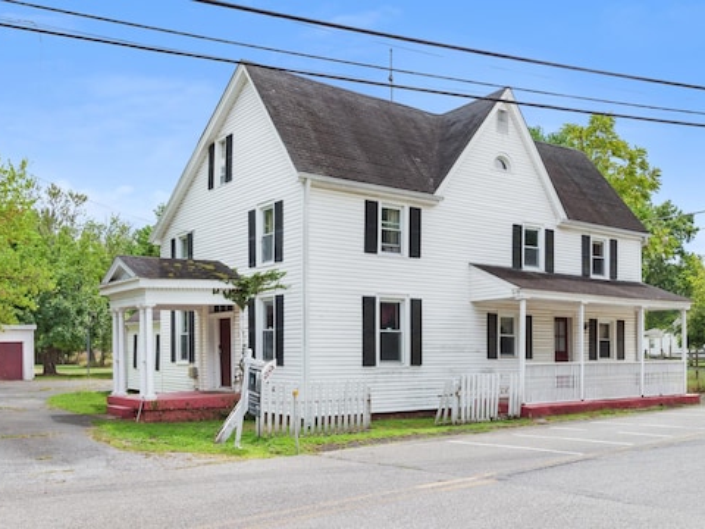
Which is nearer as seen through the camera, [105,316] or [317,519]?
[317,519]

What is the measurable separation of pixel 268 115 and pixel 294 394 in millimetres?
8203

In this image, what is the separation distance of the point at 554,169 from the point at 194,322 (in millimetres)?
12923

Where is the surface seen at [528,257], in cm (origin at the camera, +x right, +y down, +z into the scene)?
(521, -20, 2289)

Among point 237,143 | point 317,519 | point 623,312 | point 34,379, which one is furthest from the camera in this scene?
point 34,379

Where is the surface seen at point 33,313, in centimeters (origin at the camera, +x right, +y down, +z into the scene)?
(-1753, 270, 4332)

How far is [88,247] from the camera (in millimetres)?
46687

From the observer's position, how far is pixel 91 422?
18.6m

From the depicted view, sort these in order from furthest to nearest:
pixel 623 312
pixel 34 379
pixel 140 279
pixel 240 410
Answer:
1. pixel 34 379
2. pixel 623 312
3. pixel 140 279
4. pixel 240 410

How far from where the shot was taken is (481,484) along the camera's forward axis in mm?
9931

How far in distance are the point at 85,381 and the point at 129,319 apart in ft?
35.8

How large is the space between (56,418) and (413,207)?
10.5 meters

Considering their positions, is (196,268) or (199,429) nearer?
(199,429)

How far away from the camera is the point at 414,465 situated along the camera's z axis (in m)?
11.9

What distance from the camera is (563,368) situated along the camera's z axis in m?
20.7

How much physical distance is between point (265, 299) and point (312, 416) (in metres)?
4.87

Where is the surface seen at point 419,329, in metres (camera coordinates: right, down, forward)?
(1.69, 1.65, 19.62)

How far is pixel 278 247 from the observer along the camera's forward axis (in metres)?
19.2

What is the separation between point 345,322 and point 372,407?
2172 millimetres

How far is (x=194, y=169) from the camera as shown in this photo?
77.3 feet

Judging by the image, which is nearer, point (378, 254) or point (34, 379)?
point (378, 254)

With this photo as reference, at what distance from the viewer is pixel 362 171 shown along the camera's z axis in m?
19.3

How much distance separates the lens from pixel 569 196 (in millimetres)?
25090
